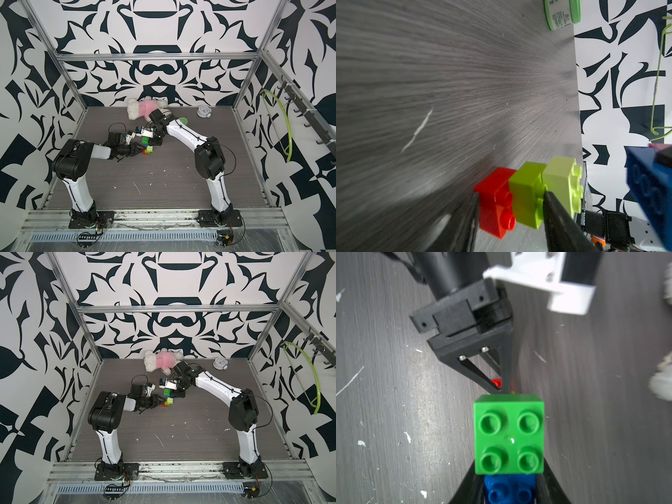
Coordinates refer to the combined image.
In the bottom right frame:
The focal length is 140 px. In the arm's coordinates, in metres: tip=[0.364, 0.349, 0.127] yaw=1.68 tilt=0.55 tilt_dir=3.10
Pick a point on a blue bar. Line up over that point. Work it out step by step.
Blue bar: pixel (509, 489)
Going straight down, the gripper lands at: (515, 459)
Offset right in the image ≈ -0.005 m
Offset up in the image ≈ -0.009 m
Image right, in the arm's axes = (cos(yaw), sin(yaw)) = (cos(1.68), sin(1.68)) = (-0.109, 0.994)
Image up, in the arm's axes = (-sin(yaw), cos(yaw)) = (-0.994, -0.109)
Move = offset right × image right + offset up × image up = -0.005 × (-0.109, 0.994) + (-0.009) × (-0.994, -0.109) = (0.009, -0.004) m
Target = tip + move = (0.364, 0.349) + (0.009, -0.004) = (0.373, 0.345) m
Distance to move = √(0.009² + (-0.004)²) = 0.010 m
Lined up before the move (within 0.02 m)? 0.010 < 0.02, so yes
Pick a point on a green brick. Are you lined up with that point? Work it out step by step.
Green brick: pixel (508, 434)
Going straight down, the gripper lands at: (515, 459)
Offset right in the image ≈ -0.006 m
Offset up in the image ≈ 0.024 m
Image right, in the arm's axes = (cos(yaw), sin(yaw)) = (cos(1.68), sin(1.68)) = (-0.109, 0.994)
Image up, in the arm's axes = (-sin(yaw), cos(yaw)) = (-0.994, -0.109)
Move = offset right × image right + offset up × image up = -0.006 × (-0.109, 0.994) + 0.024 × (-0.994, -0.109) = (-0.023, -0.009) m
Target = tip + move = (0.364, 0.349) + (-0.023, -0.009) = (0.341, 0.340) m
Distance to move = √((-0.023)² + (-0.009)²) = 0.025 m
Lined up (within 0.02 m)? 0.025 ≥ 0.02, so no
